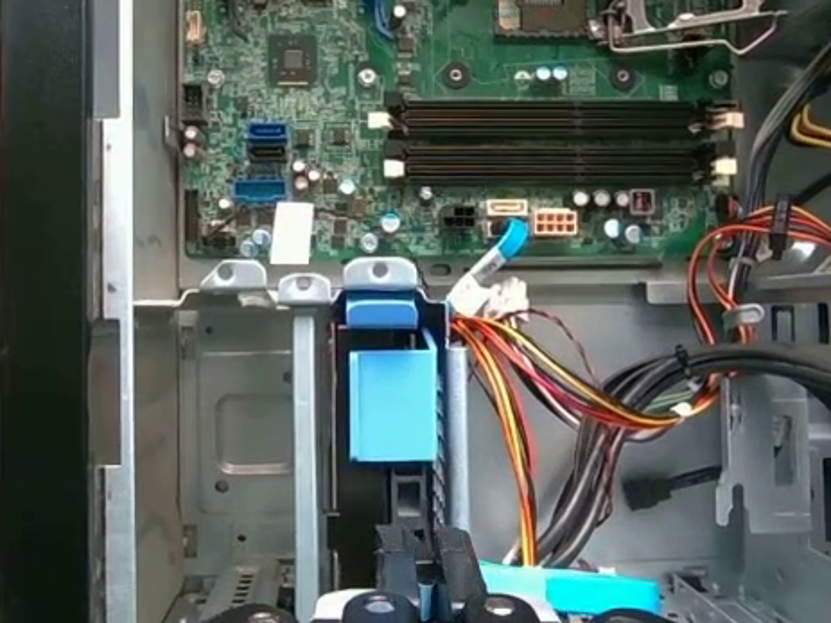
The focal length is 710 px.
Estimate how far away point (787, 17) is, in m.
0.293
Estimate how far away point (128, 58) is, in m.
0.159
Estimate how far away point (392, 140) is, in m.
0.295
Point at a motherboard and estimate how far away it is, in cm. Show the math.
Position in the image: (408, 61)
Edges: (183, 55), (731, 55)
Size in the image = 731 - 183 = 548 px
Real size ~ 24.4 cm
Distance = focal length * real size / size in the image = 710 * 24.4 / 548 = 31.6 cm
